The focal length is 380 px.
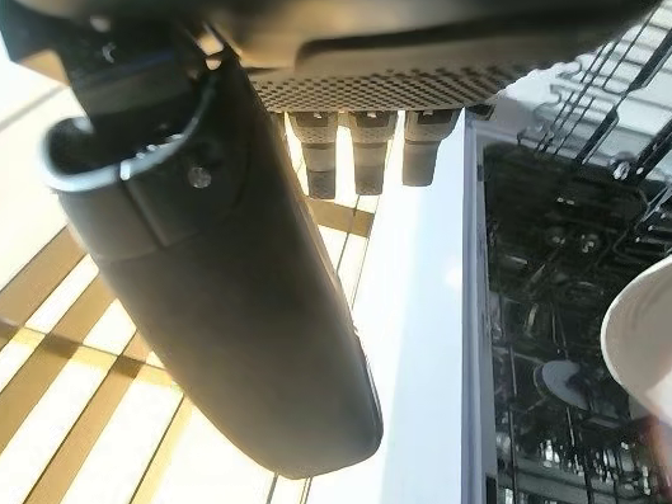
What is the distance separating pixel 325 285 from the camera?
0.07 meters

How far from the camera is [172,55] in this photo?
0.05m

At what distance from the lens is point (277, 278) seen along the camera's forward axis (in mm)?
65

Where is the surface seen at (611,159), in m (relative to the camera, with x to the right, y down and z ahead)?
(0.346, -0.116, 0.488)

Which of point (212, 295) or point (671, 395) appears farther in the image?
point (671, 395)

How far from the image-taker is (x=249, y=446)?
0.08 metres

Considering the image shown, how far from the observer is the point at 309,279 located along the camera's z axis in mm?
68

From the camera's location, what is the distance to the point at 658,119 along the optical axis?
1.506ft

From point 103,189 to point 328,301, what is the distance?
40mm

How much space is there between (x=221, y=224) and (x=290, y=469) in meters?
0.06

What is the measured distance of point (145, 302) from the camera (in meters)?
0.07

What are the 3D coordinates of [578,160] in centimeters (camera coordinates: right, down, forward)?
(30.9, -11.6, 49.5)

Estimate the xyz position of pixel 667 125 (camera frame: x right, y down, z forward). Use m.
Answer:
(0.393, -0.151, 0.460)

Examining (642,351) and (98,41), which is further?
(642,351)

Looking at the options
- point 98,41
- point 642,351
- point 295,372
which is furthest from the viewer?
point 642,351

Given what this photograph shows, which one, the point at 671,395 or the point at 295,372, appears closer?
the point at 295,372

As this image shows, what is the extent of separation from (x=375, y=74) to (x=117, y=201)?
0.156 feet

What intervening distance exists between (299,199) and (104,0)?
0.04 metres

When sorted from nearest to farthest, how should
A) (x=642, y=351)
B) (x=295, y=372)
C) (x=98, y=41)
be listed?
(x=98, y=41), (x=295, y=372), (x=642, y=351)

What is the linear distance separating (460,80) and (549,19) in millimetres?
18

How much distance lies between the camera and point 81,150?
0.05 metres

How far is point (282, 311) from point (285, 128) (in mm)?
81

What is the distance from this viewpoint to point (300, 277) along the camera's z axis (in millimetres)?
67
